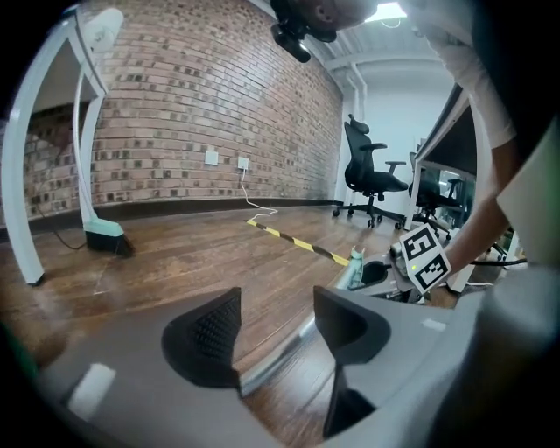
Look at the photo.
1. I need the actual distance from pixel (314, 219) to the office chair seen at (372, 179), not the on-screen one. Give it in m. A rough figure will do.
0.64 metres
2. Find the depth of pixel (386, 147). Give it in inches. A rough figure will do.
30 inches
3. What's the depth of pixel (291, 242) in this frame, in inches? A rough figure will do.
21 inches
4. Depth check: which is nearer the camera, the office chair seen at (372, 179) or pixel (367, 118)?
the office chair seen at (372, 179)
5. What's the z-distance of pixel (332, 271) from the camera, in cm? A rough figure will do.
35 centimetres
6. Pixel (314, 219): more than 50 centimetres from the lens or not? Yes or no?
yes
